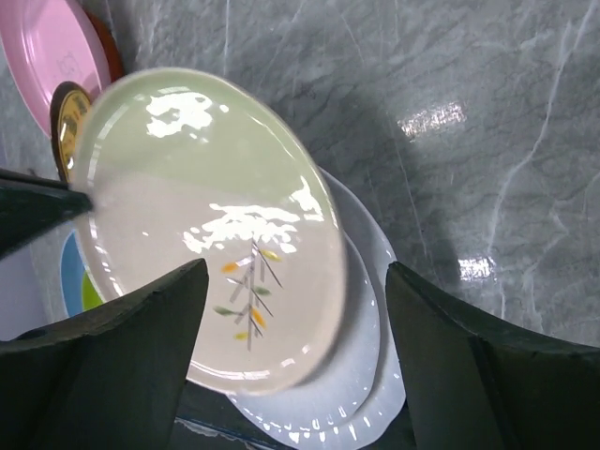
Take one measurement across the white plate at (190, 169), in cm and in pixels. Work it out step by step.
Physical span ≈ 20.7 cm
Edges: (89, 112), (333, 343)
Span in the image = √((333 − 89)² + (343 − 112)²) = 336 px
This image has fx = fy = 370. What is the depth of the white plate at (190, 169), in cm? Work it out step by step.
Distance from the camera = focal length × physical span ÷ span in the image = 370 × 20.7 ÷ 336 = 22.8 cm
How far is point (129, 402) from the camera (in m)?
0.09
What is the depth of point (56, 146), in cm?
44.0
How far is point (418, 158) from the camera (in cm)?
21.1
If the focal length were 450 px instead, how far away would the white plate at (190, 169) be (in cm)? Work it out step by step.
Distance from the camera = focal length × physical span ÷ span in the image = 450 × 20.7 ÷ 336 = 27.7 cm
